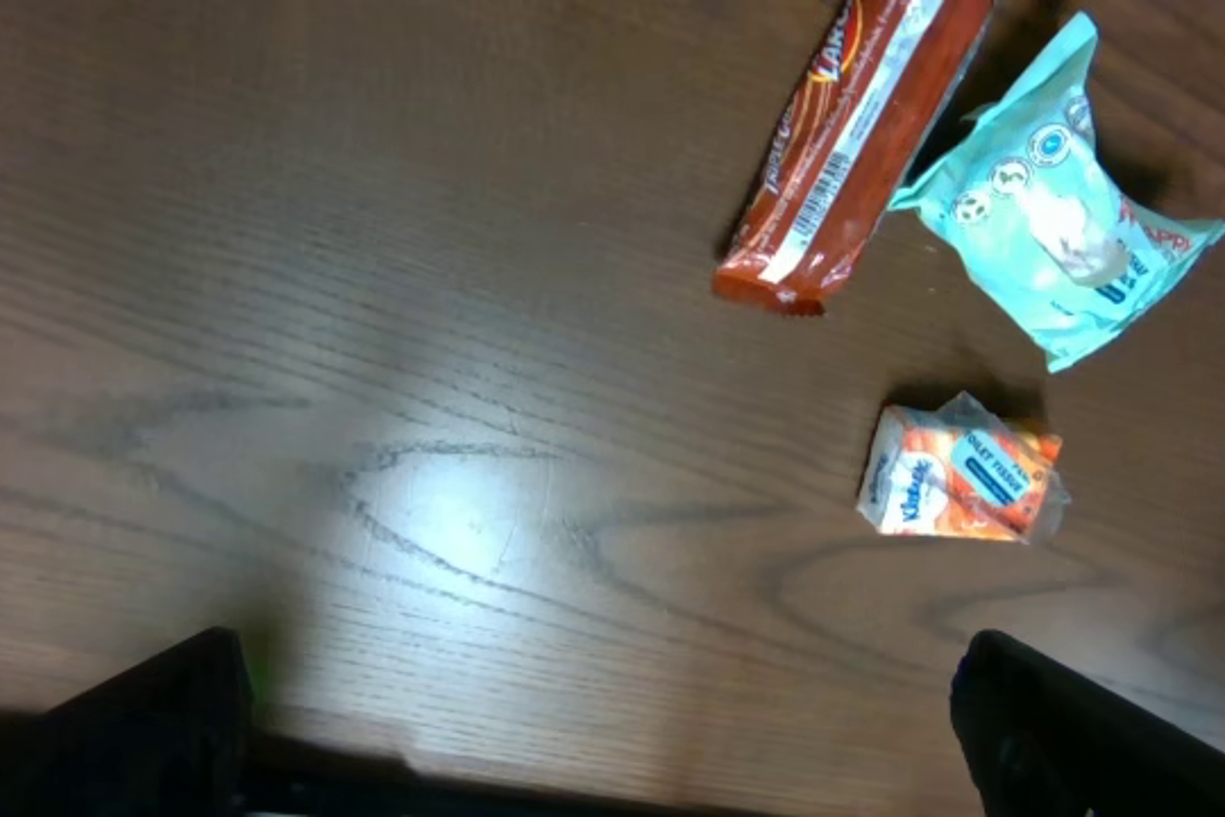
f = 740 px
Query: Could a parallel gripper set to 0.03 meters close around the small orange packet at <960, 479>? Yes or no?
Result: no
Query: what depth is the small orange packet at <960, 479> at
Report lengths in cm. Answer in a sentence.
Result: Relative to the camera, the small orange packet at <960, 479> sits at a depth of 31.4 centimeters.
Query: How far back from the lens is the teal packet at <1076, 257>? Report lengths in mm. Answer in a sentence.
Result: The estimated depth of the teal packet at <1076, 257> from the camera is 268 millimeters.
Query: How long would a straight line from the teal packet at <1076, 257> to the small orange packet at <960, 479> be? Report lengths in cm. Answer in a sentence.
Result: The 3D distance between the teal packet at <1076, 257> and the small orange packet at <960, 479> comes to 9.9 centimeters.
